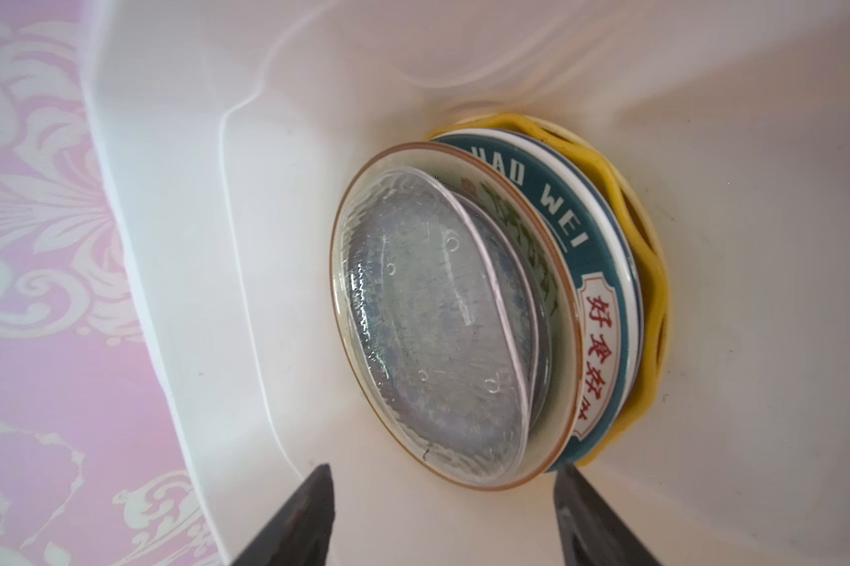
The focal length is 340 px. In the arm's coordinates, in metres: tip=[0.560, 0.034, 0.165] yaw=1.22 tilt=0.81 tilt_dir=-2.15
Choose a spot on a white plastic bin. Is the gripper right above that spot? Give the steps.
White plastic bin: at (245, 170)
Where the gripper would land: (565, 375)
Offset right in the image ≈ -0.163 m
Offset up in the image ≈ 0.080 m
Image right, in the arm's axes = (cos(yaw), sin(yaw)) = (cos(1.22), sin(1.22)) = (0.344, 0.939)
Image up, in the arm's axes = (-sin(yaw), cos(yaw)) = (-0.939, 0.344)
Move = offset right · image right + offset up · image up = -0.163 · (0.344, 0.939) + 0.080 · (-0.939, 0.344) = (-0.131, -0.126) m
Goal = tip + move = (0.560, 0.034) + (-0.131, -0.126) = (0.429, -0.092) m
Length of the move = √((-0.131)² + (-0.126)²) = 0.182 m
Lined up (within 0.02 m)? 0.182 ≥ 0.02, so no
